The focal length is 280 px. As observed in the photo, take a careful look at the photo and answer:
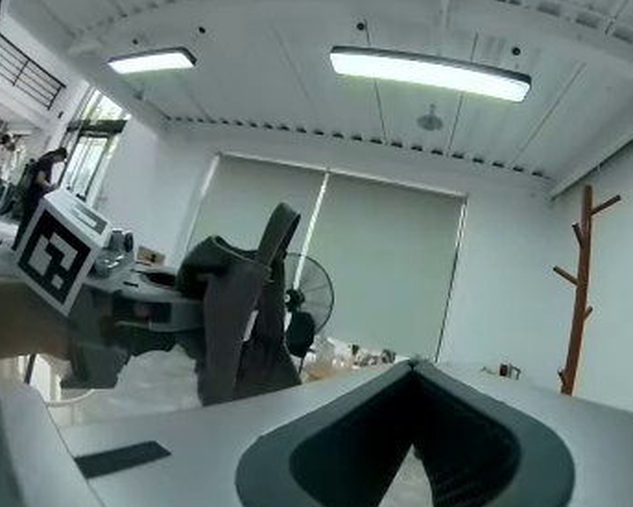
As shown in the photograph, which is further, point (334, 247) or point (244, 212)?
point (244, 212)

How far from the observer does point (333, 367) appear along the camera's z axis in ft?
9.41

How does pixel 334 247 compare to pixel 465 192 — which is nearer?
pixel 465 192

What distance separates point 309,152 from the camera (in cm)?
334.3

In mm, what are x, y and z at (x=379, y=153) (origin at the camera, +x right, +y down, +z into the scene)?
(660, -1124, 2981)

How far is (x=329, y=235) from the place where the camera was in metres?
3.29

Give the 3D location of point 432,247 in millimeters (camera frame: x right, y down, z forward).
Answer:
(1246, -45, 2861)

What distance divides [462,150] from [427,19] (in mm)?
1705

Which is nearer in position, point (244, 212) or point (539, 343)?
point (539, 343)

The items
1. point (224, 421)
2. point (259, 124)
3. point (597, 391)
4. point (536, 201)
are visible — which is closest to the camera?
point (224, 421)

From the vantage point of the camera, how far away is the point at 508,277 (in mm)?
2390

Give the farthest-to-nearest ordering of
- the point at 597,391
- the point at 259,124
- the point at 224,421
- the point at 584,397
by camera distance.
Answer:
the point at 259,124 > the point at 584,397 > the point at 597,391 > the point at 224,421

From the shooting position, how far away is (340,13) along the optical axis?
1291 mm

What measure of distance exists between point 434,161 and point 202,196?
122.57 inches

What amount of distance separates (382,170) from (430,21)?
199.2 centimetres

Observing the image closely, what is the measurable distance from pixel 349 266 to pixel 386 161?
126.5 centimetres

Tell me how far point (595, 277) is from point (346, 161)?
2.84 meters

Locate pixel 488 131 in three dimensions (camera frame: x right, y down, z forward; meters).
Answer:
(1.476, -1.109, 2.015)

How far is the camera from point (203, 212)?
393.3 cm

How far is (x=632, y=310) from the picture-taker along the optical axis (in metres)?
1.01

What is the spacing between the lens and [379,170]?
3.05 meters

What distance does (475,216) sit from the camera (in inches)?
103.56

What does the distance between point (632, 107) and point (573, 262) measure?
148.8 cm
